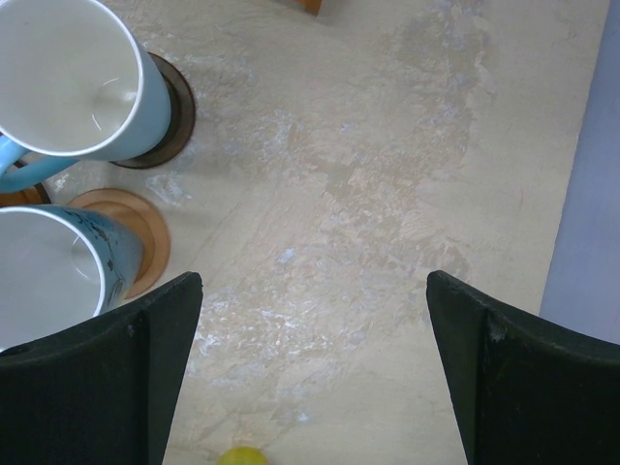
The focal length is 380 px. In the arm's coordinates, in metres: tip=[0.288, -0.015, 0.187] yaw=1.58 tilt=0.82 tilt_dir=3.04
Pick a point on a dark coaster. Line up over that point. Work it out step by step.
Dark coaster: at (177, 136)
Going straight down, the gripper lands at: (291, 239)
Gap right in the picture ≈ -0.089 m
Gap up in the picture ≈ 0.084 m
Picture right, in the arm's axes = (cos(yaw), sin(yaw)) = (cos(1.58), sin(1.58)) = (-0.009, 1.000)
Picture up, in the arm's axes = (-sin(yaw), cos(yaw)) = (-1.000, -0.009)
Move = gap right * picture right + gap up * picture up = -0.089 * (-0.009, 1.000) + 0.084 * (-1.000, -0.009) = (-0.083, -0.090) m
New position = tip + move = (0.288, -0.015) + (-0.083, -0.090) = (0.205, -0.105) m
Length of the move = sqrt((-0.083)^2 + (-0.090)^2) = 0.122 m
Lined up before moving (within 0.02 m)? 0.122 >= 0.02, so no
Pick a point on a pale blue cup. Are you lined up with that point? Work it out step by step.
Pale blue cup: at (84, 92)
Going straight down, the gripper lands at: (291, 239)
Gap right in the picture ≈ -0.147 m
Gap up in the picture ≈ 0.109 m
Picture right, in the arm's axes = (cos(yaw), sin(yaw)) = (cos(1.58), sin(1.58)) = (-0.009, 1.000)
Picture up, in the arm's axes = (-sin(yaw), cos(yaw)) = (-1.000, -0.009)
Move = gap right * picture right + gap up * picture up = -0.147 * (-0.009, 1.000) + 0.109 * (-1.000, -0.009) = (-0.108, -0.148) m
New position = tip + move = (0.288, -0.015) + (-0.108, -0.148) = (0.180, -0.163) m
Length of the move = sqrt((-0.108)^2 + (-0.148)^2) = 0.183 m
Lined up (within 0.02 m)? 0.183 >= 0.02, so no
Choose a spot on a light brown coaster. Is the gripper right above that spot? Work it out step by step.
Light brown coaster: at (134, 212)
Going straight down, the gripper lands at: (291, 239)
Gap right in the picture ≈ -0.125 m
Gap up in the picture ≈ 0.024 m
Picture right, in the arm's axes = (cos(yaw), sin(yaw)) = (cos(1.58), sin(1.58)) = (-0.009, 1.000)
Picture up, in the arm's axes = (-sin(yaw), cos(yaw)) = (-1.000, -0.009)
Move = gap right * picture right + gap up * picture up = -0.125 * (-0.009, 1.000) + 0.024 * (-1.000, -0.009) = (-0.023, -0.125) m
New position = tip + move = (0.288, -0.015) + (-0.023, -0.125) = (0.265, -0.140) m
Length of the move = sqrt((-0.023)^2 + (-0.125)^2) = 0.127 m
Lined up (within 0.02 m)? 0.127 >= 0.02, so no
